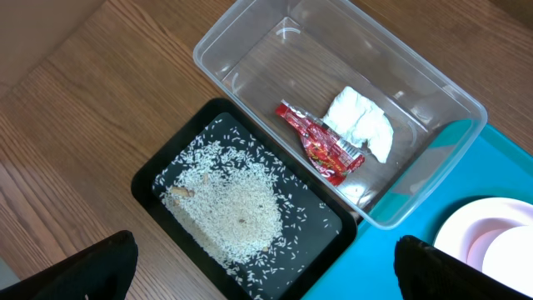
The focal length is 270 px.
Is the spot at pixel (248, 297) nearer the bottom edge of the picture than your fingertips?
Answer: yes
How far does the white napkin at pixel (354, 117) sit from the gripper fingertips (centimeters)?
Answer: 31.2 centimeters
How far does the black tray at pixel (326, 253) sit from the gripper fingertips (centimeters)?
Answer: 31.3 centimeters
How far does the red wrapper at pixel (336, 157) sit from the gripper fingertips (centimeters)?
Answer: 28.4 centimeters
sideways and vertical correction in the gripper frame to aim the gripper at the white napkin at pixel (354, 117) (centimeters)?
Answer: 11.9 centimeters right, 5.0 centimeters down
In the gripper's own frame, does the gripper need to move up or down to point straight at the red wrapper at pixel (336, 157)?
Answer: down
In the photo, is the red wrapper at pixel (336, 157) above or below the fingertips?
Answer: above
